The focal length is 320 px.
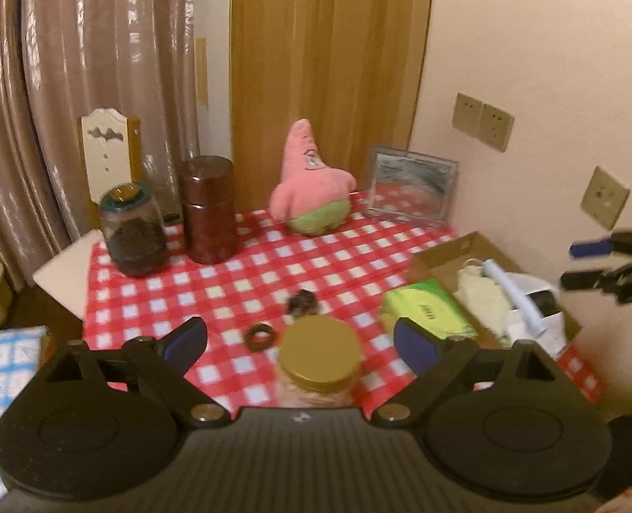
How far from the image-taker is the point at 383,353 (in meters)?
0.497

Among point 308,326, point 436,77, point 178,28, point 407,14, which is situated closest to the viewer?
point 308,326

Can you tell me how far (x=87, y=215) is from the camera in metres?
1.340

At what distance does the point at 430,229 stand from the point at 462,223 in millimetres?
96

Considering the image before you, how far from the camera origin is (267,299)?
573 millimetres

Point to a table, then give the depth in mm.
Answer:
[71, 256], 1024 mm

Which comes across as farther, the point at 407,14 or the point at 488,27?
the point at 407,14

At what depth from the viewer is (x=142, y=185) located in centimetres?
53.4

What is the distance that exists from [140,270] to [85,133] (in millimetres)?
846

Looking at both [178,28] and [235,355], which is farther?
[178,28]

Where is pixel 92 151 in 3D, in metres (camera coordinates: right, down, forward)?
(-0.874, -0.406, 0.971)

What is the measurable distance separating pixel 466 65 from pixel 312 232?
55.9 centimetres

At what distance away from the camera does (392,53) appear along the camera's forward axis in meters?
0.664

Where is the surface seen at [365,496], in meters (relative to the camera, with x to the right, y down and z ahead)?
(0.008, 0.037, 0.039)

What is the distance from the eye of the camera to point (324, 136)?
2.435 feet

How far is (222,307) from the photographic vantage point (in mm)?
544

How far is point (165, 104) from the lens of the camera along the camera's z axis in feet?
3.957

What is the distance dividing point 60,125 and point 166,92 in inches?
21.36
